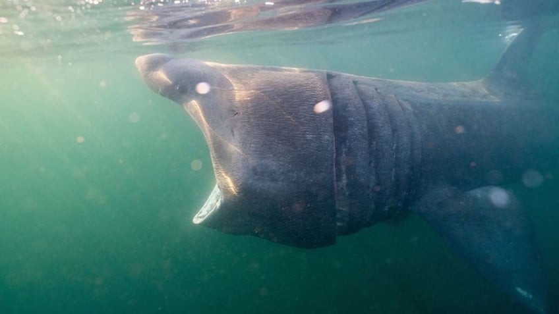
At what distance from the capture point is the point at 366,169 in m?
3.48

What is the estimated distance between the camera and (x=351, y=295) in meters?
9.91

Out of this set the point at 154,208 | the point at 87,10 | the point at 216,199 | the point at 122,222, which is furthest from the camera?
the point at 122,222

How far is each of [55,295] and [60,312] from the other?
188 cm

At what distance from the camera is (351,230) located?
12.0ft

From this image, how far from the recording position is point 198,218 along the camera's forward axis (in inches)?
142

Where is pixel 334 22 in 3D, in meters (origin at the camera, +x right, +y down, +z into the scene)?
(2.45, -6.02, 15.69)

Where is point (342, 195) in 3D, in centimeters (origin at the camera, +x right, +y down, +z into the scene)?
(60, 37, 338)

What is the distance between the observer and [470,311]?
8.35 metres

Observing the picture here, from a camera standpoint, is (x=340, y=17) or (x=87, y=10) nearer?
(x=87, y=10)

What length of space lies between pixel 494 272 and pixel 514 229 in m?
0.78

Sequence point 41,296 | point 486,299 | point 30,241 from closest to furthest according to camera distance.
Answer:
point 486,299 → point 41,296 → point 30,241

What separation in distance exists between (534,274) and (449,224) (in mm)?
1184

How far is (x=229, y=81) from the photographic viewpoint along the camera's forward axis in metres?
3.52

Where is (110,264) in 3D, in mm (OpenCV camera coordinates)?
(-9760, 6240, 20328)

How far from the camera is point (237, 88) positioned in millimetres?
3451

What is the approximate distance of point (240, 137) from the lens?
10.1 feet

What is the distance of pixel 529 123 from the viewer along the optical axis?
21.6 feet

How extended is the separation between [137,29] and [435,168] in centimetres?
1339

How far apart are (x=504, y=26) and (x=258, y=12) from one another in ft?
56.6

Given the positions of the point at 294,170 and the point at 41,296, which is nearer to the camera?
the point at 294,170

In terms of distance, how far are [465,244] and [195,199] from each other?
2208 cm

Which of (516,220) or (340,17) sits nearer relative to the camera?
(516,220)
